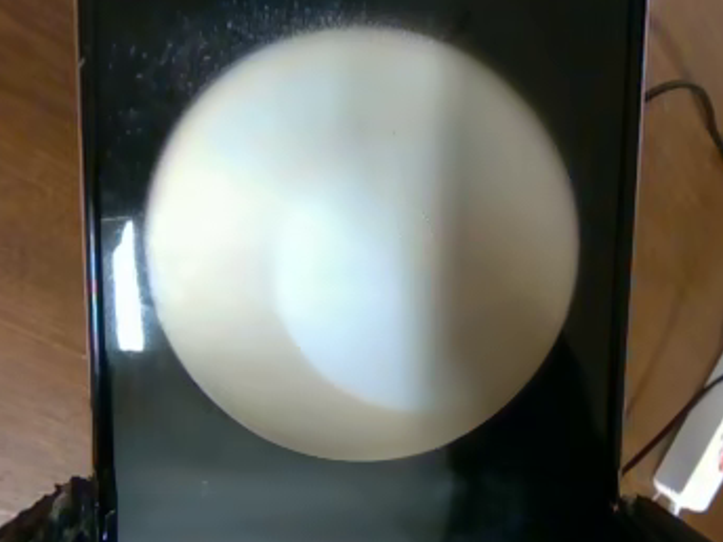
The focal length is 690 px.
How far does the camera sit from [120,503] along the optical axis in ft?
0.297

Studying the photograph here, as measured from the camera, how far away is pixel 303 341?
0.292 feet

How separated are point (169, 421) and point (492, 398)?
43 mm

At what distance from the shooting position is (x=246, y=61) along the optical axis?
8.2 cm

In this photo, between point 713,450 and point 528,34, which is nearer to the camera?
point 528,34

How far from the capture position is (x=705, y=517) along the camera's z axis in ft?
1.925

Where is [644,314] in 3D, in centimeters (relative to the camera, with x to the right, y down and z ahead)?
(18.7, 2.9, 44.8)

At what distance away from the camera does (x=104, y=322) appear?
0.085m

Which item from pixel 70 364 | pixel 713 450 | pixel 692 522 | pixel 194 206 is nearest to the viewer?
pixel 194 206

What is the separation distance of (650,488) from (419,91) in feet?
1.695

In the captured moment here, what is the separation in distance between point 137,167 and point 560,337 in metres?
0.059

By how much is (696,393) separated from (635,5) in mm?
503

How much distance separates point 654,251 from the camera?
43.5 cm

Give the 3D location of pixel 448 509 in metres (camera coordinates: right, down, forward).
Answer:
(0.012, 0.033, 0.095)

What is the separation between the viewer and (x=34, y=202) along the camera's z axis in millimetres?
224

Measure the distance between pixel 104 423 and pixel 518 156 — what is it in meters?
0.064

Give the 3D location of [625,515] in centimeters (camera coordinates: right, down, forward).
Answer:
(3.6, 3.3, 9.1)

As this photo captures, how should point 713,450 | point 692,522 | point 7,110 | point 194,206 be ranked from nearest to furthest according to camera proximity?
point 194,206
point 7,110
point 713,450
point 692,522

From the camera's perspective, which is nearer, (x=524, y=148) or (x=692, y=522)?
(x=524, y=148)

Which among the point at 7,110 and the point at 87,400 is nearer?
the point at 7,110

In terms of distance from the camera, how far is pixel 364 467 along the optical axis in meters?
0.093

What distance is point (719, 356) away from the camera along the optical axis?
1.722 feet
